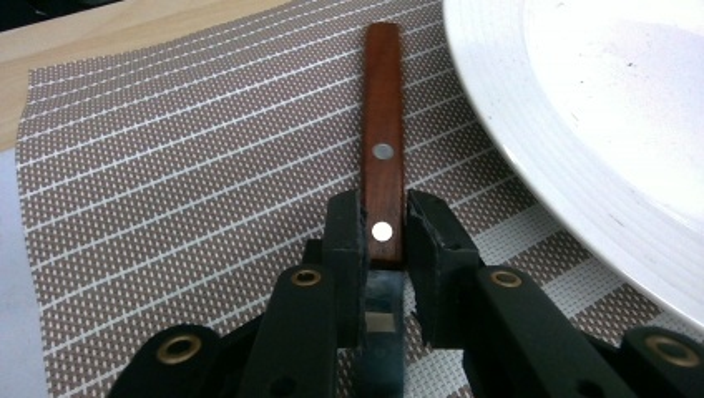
I'm about to grab the wooden handle seen at 382,125. How wide is it (cm)? Round it.
Answer:
1 cm.
